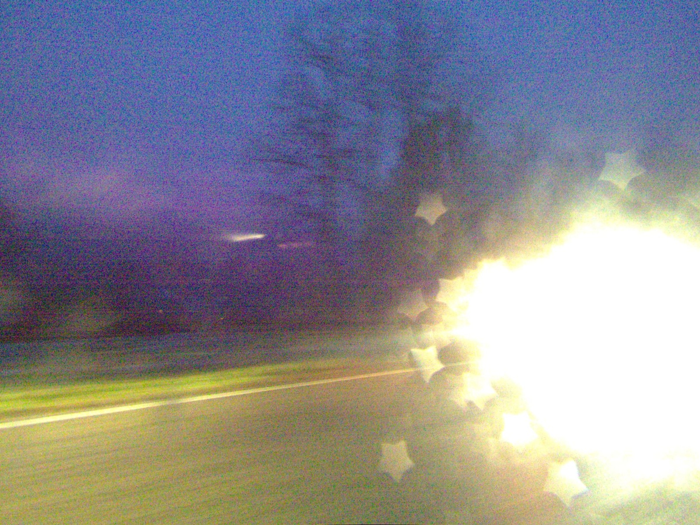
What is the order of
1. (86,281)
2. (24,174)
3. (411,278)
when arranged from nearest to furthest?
(24,174) < (86,281) < (411,278)

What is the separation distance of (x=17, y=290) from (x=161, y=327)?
442 centimetres

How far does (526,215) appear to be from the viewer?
5285cm

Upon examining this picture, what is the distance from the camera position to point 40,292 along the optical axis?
590 inches

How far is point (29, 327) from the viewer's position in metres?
14.7

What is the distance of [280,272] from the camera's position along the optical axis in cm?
1916

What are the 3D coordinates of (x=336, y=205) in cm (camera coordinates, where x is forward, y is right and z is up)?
(2020, -60, 254)

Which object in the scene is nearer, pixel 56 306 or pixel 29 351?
pixel 29 351

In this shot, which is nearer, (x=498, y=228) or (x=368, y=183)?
(x=498, y=228)

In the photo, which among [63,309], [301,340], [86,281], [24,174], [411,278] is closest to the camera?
[24,174]

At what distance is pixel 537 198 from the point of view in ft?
171

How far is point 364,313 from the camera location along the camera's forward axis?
17119 millimetres

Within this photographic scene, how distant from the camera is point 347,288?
64.2 feet

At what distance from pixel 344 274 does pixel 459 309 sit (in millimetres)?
5280

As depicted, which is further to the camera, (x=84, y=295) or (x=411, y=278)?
(x=411, y=278)

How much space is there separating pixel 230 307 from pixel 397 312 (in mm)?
6518

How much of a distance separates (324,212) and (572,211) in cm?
4384

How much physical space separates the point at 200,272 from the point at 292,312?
14.1 m

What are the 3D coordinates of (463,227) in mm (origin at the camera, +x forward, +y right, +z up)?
(45089, 12139, 3599)

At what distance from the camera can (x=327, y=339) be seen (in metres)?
10.5

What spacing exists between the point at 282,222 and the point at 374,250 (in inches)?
147

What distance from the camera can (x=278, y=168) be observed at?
65.8 feet

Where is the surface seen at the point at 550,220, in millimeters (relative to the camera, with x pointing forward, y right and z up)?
(50970, 24375, 4861)
